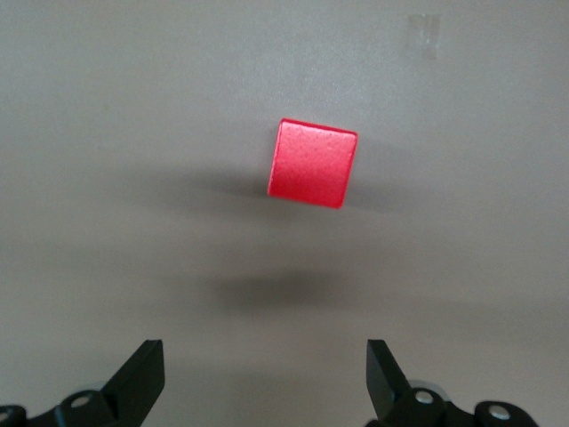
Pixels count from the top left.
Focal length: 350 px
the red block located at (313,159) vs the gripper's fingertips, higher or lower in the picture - Higher.
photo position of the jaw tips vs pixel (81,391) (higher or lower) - Higher.
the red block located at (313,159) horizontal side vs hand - Right.
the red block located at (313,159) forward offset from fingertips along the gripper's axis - 5.9 centimeters.
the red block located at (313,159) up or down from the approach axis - Up.
